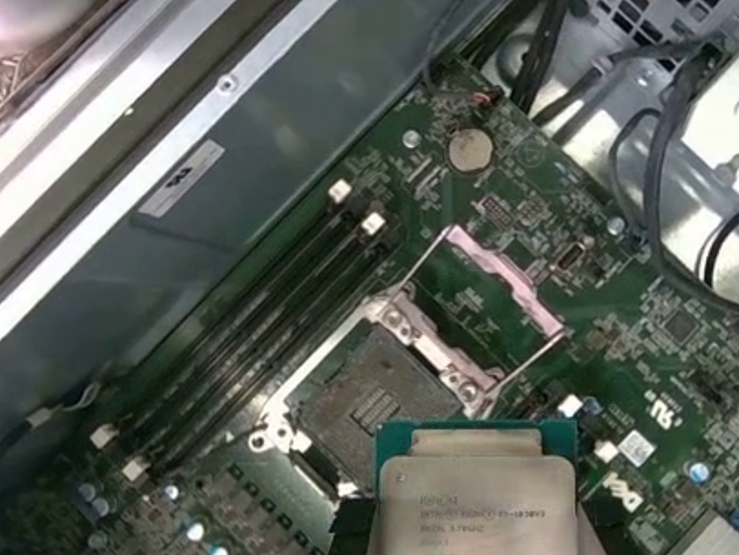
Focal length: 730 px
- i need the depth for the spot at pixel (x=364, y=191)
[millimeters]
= 331
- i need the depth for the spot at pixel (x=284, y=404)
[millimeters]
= 329
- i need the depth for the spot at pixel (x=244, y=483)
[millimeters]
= 331
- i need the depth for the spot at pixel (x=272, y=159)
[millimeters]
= 272
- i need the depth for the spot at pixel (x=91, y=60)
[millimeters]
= 372
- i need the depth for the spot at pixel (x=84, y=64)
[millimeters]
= 373
